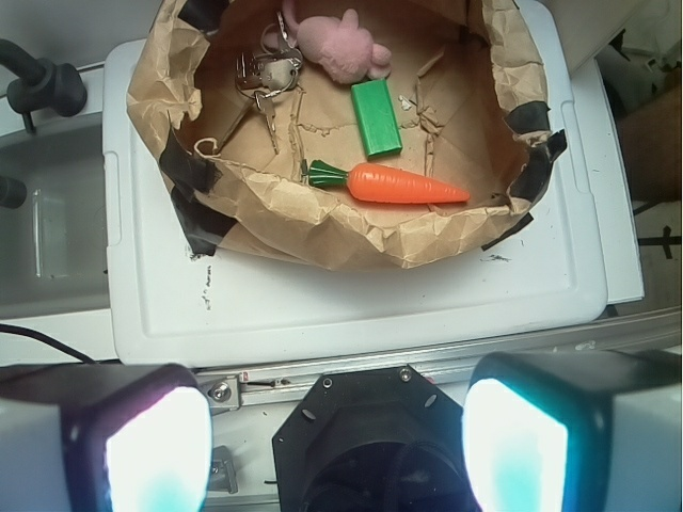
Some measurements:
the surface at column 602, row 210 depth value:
293 millimeters.
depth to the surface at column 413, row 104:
298 millimeters.
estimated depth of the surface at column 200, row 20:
214 millimeters.
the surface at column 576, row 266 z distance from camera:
288 millimeters.
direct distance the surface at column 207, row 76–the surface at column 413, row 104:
183 millimeters.
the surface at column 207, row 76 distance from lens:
306 millimeters.
